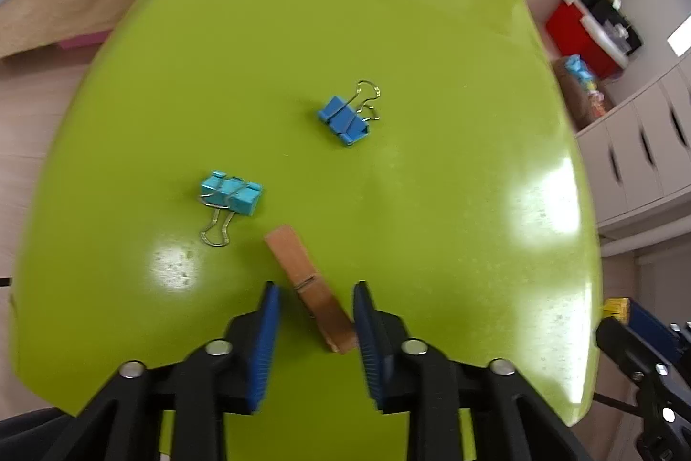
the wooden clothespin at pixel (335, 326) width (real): 1.2 centimeters
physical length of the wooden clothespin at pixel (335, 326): 6.0 centimeters
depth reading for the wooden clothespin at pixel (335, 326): 11.6 centimeters
